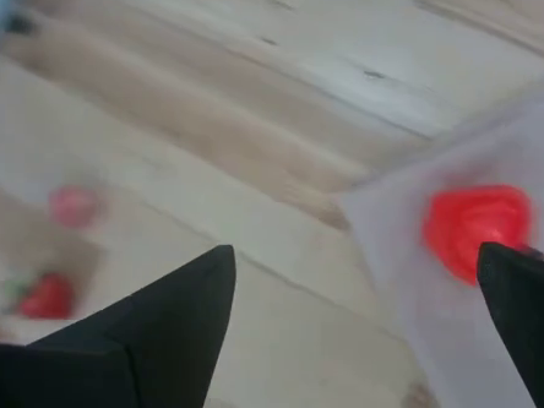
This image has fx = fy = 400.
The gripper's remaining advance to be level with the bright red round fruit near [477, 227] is 9.0 centimeters.
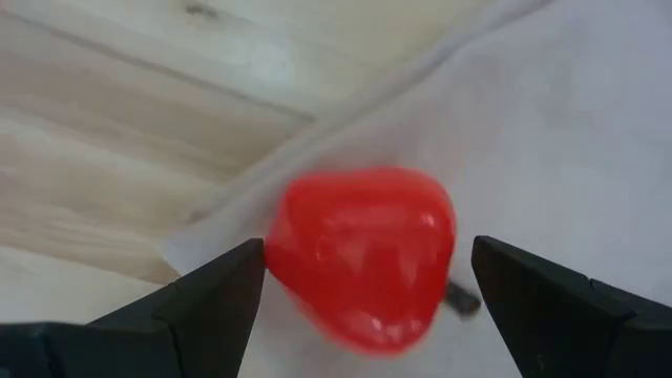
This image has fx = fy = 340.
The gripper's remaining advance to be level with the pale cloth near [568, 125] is 4.7 centimeters.
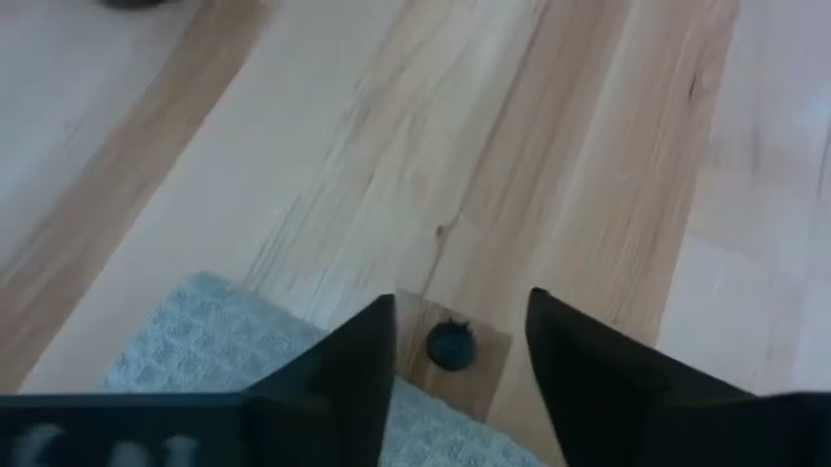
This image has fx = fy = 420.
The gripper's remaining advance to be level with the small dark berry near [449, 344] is 1.7 centimeters.
